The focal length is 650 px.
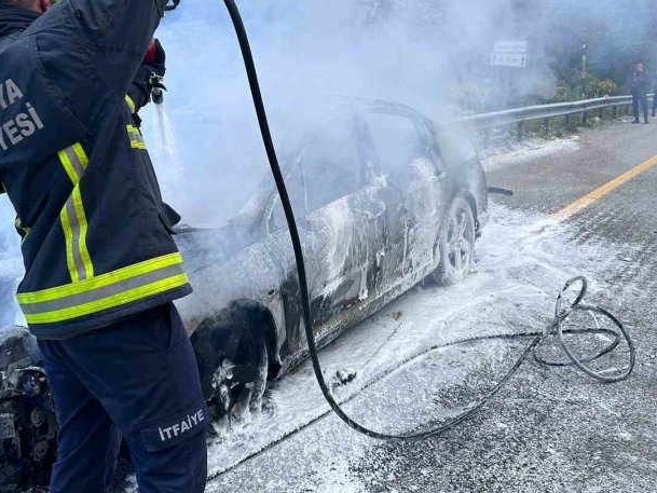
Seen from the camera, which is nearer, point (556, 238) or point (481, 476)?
point (481, 476)

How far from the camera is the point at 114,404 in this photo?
172 cm

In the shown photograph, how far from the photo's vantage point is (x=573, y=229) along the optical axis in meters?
6.91

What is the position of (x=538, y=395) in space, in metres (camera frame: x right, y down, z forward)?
(1.12, 0.80, 3.65)

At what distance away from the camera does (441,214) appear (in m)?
4.87

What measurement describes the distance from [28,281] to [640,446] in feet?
9.22

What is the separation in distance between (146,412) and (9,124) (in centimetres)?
82

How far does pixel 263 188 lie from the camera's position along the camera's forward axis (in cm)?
348

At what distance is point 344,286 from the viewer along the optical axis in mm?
3808

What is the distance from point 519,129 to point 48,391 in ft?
40.1

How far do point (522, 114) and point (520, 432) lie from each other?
10.6 metres

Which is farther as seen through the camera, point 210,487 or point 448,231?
point 448,231

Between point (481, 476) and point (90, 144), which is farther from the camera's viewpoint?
point (481, 476)

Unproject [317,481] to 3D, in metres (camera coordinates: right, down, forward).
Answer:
(-0.05, 1.01, 2.86)

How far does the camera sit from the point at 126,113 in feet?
5.52

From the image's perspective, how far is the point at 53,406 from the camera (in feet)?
8.03

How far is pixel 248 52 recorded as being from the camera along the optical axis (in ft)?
7.21

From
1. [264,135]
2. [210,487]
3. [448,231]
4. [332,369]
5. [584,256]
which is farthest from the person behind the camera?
[584,256]

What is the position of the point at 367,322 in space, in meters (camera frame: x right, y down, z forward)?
(0.26, 0.51, 4.53)

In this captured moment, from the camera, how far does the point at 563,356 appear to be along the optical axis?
13.4 ft

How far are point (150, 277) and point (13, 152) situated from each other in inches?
18.5

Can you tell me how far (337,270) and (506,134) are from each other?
10.6 meters

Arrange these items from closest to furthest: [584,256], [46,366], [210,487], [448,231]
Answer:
[46,366] → [210,487] → [448,231] → [584,256]
